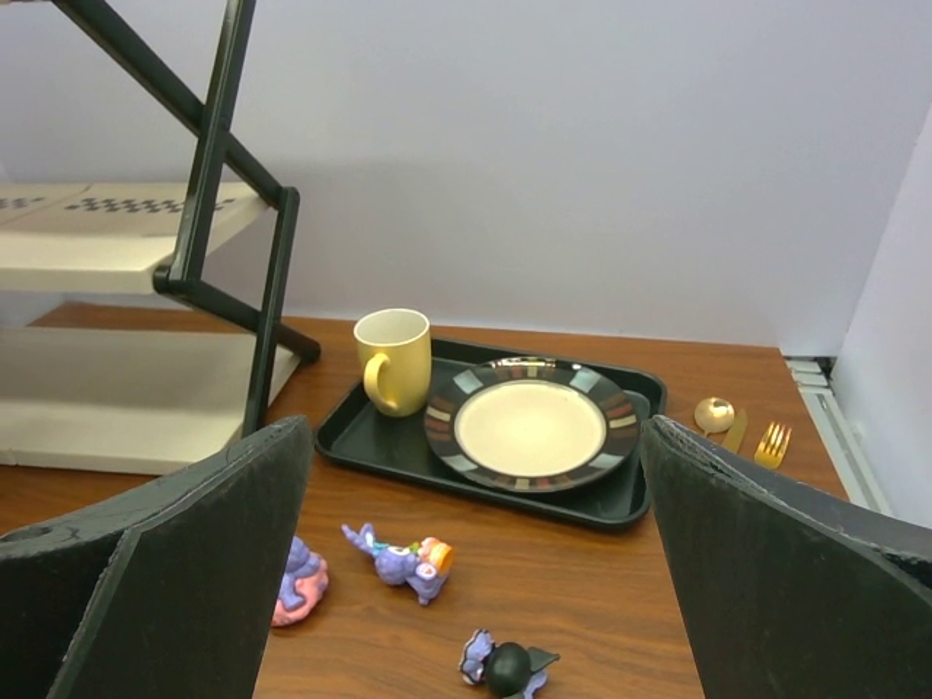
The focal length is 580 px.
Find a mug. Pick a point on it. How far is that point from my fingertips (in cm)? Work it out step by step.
Where the fingertips would meet: pixel (472, 427), depth ≈ 14.9 cm
Mug: pixel (393, 335), depth ≈ 64.0 cm
Forward = object depth − fingertip depth = 64.0 − 14.9 = 49.1 cm
Right of the fingertips ≈ -9.2 cm
Down from the fingertips ≈ -4.3 cm
Straight-line distance = √(forward² + right² + down²) = √(49.1² + (-9.2)² + (-4.3)²) = 50.1 cm
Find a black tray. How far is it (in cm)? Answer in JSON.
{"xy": [364, 440], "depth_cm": 61.6}
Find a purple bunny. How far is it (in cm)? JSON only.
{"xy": [418, 564], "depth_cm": 44.1}
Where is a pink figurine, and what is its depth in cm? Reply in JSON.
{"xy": [306, 581], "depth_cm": 43.9}
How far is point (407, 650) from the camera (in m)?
0.42
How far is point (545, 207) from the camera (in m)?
0.71
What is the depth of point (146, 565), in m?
0.08
